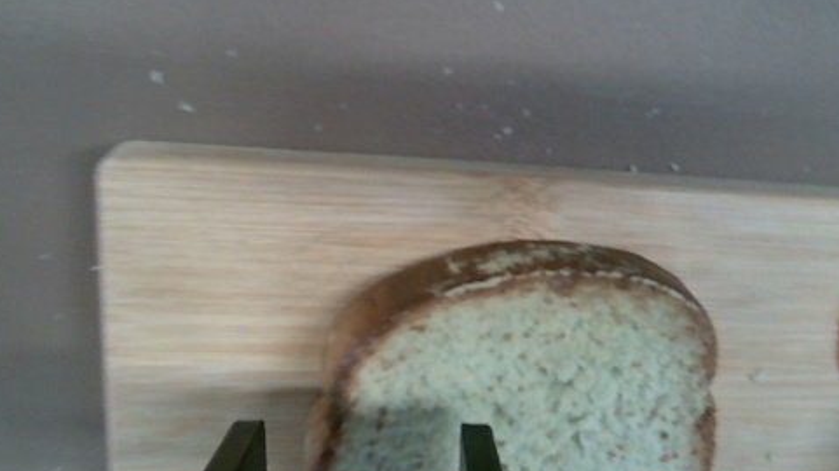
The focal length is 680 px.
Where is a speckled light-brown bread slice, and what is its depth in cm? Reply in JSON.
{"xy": [574, 348], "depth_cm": 15.9}
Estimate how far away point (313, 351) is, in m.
0.17
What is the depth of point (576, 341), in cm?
15.9
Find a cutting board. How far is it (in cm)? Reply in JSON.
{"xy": [234, 248], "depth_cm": 15.9}
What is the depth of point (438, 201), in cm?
16.3
